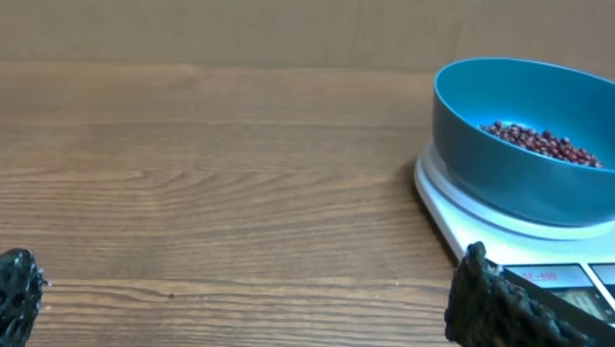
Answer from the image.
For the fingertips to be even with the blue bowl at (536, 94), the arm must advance 28.8 cm.
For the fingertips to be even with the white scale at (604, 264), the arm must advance 15.0 cm.
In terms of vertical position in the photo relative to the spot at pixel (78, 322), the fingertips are further up.
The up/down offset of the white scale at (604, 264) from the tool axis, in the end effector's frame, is 14.5 cm down.
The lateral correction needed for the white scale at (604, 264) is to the right.
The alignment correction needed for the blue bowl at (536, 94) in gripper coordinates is 25.7 cm to the right and 7.8 cm down.
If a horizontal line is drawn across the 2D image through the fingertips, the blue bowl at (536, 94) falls above it.
